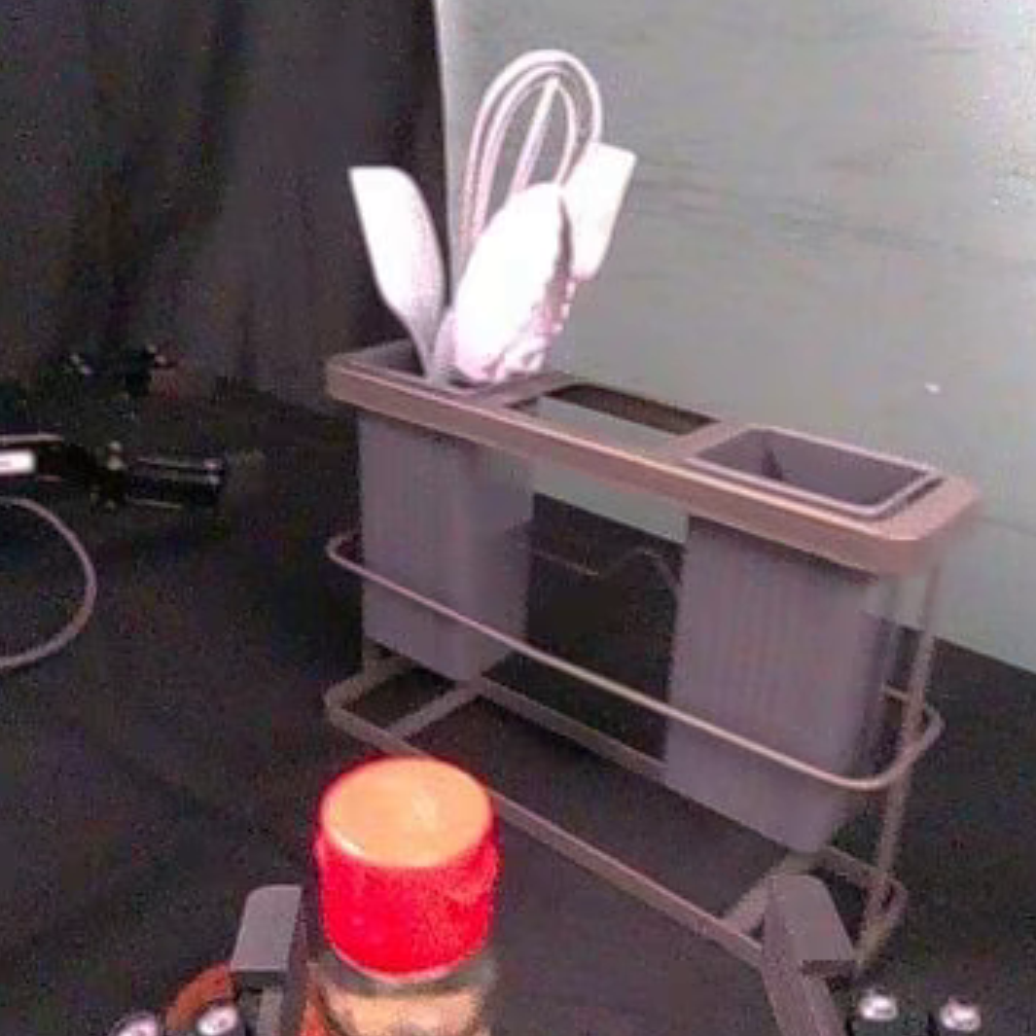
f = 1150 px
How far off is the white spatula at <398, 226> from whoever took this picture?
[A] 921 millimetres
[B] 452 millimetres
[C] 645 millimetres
B
